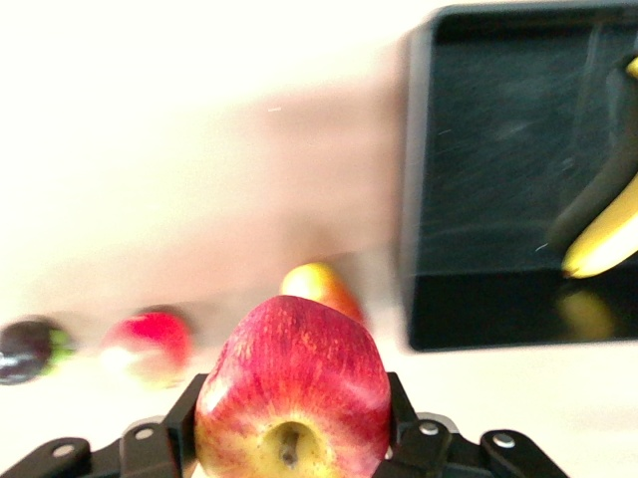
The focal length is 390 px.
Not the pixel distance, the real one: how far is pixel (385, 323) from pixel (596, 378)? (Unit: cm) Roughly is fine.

28 centimetres

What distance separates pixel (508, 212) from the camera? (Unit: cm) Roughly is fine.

36 centimetres

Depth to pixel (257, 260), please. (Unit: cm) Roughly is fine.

38 centimetres

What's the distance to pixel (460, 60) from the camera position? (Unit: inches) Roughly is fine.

12 inches

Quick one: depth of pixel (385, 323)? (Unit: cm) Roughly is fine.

42 centimetres

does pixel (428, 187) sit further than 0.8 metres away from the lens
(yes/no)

No

